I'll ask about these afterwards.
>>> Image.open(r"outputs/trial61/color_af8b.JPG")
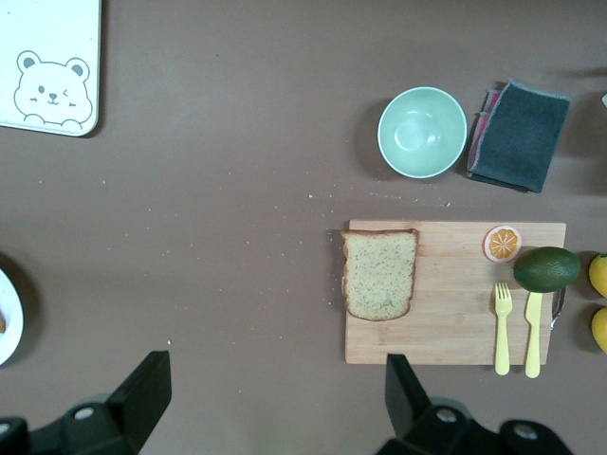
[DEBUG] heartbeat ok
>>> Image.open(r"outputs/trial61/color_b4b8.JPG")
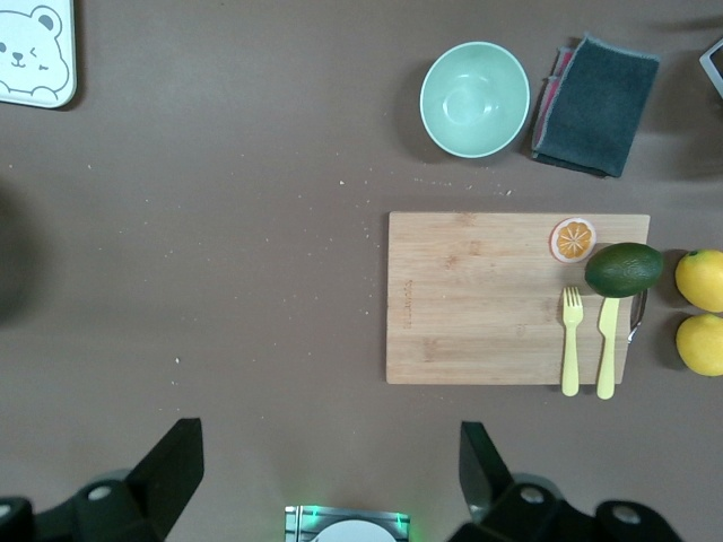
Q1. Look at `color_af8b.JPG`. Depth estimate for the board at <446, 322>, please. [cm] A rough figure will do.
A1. 58 cm

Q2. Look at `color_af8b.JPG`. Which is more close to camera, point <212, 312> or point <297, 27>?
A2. point <297, 27>

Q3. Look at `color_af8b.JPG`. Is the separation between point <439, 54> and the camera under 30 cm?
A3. no

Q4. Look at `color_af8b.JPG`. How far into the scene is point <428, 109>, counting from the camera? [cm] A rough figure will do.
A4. 51 cm

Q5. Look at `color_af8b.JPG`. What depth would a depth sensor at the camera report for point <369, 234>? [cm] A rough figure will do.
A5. 54 cm

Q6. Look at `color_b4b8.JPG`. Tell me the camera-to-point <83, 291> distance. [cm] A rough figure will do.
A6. 59 cm

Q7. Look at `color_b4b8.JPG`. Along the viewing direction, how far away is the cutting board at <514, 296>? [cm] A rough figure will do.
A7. 57 cm

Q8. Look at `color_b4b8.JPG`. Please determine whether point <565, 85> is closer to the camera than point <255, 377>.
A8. yes

